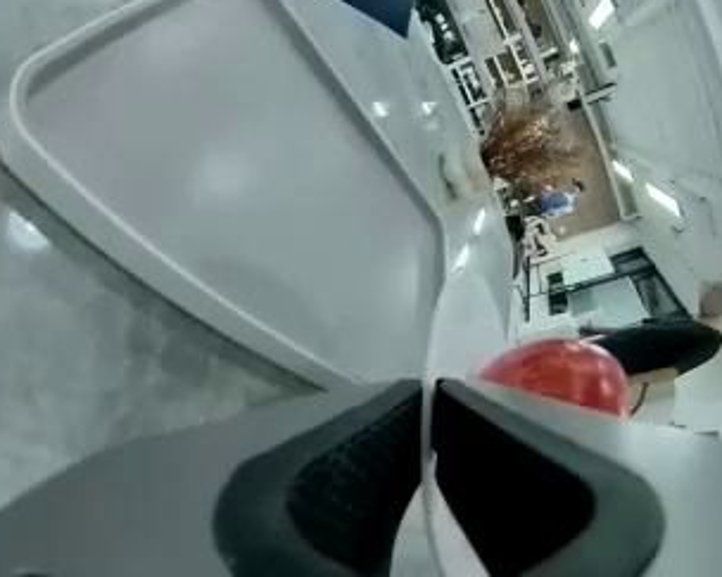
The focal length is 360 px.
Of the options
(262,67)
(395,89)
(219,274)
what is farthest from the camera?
(395,89)

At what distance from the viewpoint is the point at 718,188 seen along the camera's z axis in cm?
236.2

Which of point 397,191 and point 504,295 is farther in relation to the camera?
point 504,295

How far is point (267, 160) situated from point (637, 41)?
462.4cm

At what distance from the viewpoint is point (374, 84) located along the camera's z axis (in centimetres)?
48.2

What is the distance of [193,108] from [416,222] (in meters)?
0.300

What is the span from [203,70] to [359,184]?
0.184 metres

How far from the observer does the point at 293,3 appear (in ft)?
1.117

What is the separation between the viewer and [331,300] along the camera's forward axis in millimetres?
289

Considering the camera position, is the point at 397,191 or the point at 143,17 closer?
the point at 143,17

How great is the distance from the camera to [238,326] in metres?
0.214

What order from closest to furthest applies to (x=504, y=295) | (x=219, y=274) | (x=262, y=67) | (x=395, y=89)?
(x=219, y=274) → (x=262, y=67) → (x=395, y=89) → (x=504, y=295)

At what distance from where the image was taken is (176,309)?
19.6cm

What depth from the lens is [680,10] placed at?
1648 mm

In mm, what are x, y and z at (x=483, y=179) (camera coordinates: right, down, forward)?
(225, -199, 615)

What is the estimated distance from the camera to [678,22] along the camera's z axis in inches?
71.42

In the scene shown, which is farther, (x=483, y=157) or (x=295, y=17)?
(x=483, y=157)

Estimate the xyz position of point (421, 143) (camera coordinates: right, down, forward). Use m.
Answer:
(0.103, -0.255, 0.591)

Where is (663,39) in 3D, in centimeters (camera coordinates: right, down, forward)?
(290.1, -232.0, 214.8)

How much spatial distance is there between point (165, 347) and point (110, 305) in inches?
1.39

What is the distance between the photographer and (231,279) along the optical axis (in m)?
0.219

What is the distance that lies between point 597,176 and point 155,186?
6.040 meters

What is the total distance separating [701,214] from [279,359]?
477.8 centimetres
